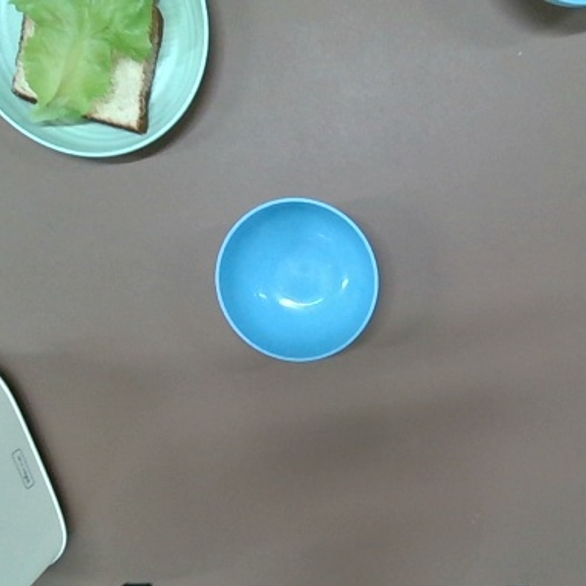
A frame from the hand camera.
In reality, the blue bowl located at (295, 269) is 134 millimeters wide.
